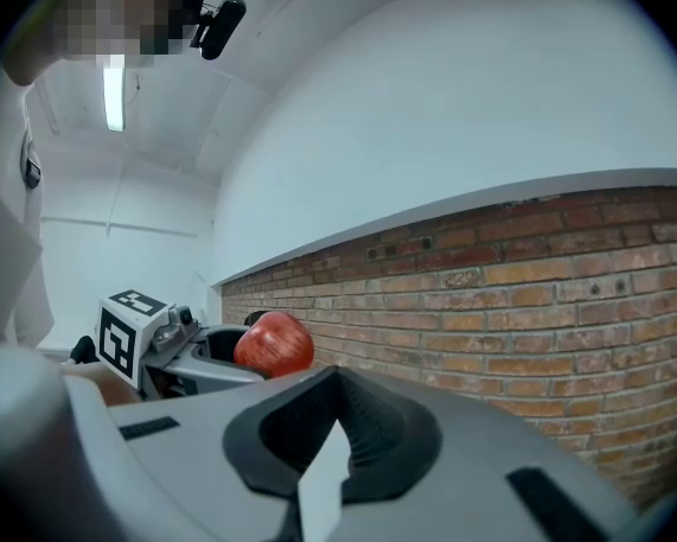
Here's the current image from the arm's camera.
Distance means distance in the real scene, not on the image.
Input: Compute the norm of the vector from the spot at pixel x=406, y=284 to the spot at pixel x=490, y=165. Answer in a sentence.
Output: In the real scene, the spot at pixel x=406, y=284 and the spot at pixel x=490, y=165 are separated by 0.38 m, point to point.
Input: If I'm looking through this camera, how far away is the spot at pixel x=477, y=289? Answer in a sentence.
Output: In camera coordinates, the spot at pixel x=477, y=289 has a depth of 0.38 m.
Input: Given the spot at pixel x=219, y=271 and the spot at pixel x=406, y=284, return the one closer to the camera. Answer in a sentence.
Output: Of the spot at pixel x=219, y=271 and the spot at pixel x=406, y=284, nearest the camera position is the spot at pixel x=406, y=284.
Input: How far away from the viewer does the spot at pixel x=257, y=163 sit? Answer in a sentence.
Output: The distance from the camera to the spot at pixel x=257, y=163 is 1.14 m.
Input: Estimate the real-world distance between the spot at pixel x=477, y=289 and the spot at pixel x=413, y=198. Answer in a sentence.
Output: Taking depth into account, the spot at pixel x=477, y=289 and the spot at pixel x=413, y=198 are 0.28 m apart.
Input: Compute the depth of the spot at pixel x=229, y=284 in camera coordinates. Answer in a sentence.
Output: The depth of the spot at pixel x=229, y=284 is 1.80 m.
